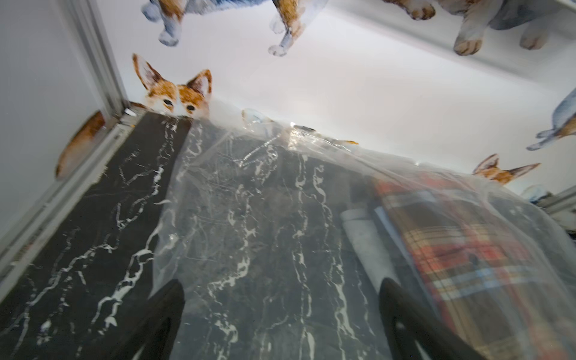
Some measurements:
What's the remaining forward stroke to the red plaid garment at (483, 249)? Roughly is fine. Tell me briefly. Around 15 cm forward.
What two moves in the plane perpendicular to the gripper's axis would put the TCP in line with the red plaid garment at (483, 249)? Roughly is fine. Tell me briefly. You'd move 29 cm right and 13 cm down.
